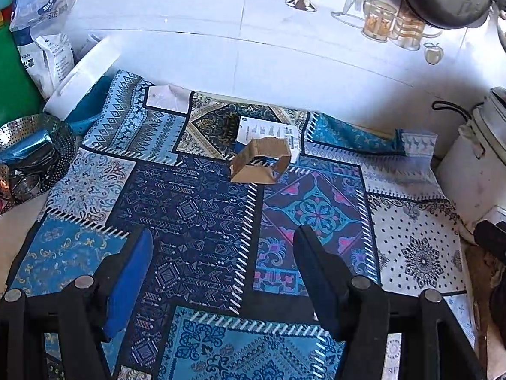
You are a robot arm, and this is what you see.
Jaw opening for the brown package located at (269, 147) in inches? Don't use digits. Four inches
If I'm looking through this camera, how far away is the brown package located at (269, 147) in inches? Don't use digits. Fifteen inches
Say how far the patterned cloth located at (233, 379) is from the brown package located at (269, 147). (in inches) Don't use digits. Twelve inches
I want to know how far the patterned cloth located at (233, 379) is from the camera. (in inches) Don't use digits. Nine inches
